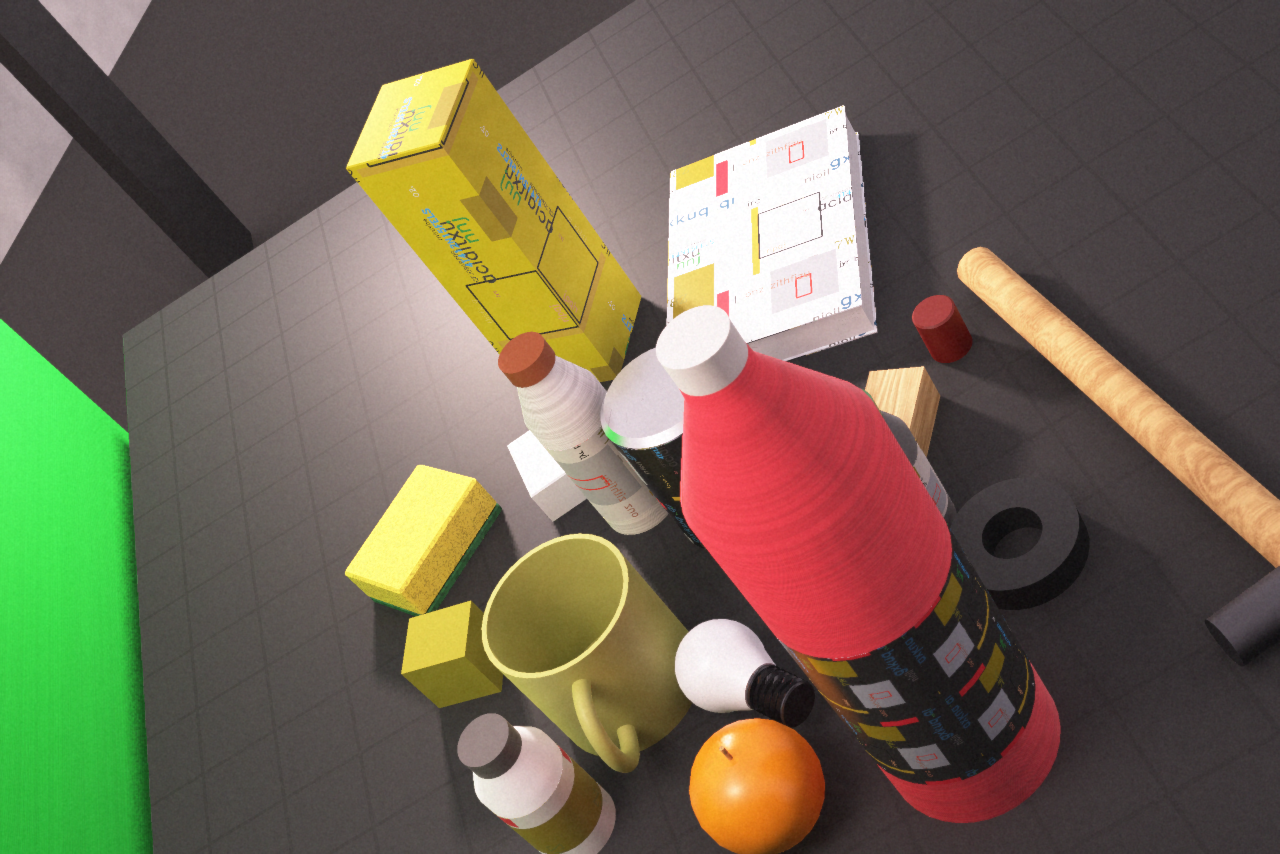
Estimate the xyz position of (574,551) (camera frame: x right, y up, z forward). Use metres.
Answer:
(-0.036, -0.069, 0.899)

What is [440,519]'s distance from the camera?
40.73 inches

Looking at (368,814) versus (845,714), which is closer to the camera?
(845,714)

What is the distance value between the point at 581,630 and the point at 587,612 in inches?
0.51

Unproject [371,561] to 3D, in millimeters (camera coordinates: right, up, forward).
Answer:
(-171, -86, 1041)

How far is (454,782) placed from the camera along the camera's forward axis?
3.087ft

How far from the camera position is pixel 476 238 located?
100.6 centimetres

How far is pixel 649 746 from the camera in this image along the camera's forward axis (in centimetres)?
89.0

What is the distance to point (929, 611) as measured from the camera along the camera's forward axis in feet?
2.186

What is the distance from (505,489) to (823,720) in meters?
0.315

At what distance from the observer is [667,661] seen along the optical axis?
2.867ft

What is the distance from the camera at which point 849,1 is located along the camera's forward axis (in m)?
1.234

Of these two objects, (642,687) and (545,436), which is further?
(545,436)

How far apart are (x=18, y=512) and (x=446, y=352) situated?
0.364 m

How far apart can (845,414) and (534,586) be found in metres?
0.332

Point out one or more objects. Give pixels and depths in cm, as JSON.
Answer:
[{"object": "book", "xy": [777, 238], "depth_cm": 106.1}]

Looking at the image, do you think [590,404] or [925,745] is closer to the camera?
[925,745]

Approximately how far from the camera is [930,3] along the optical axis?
1184 mm
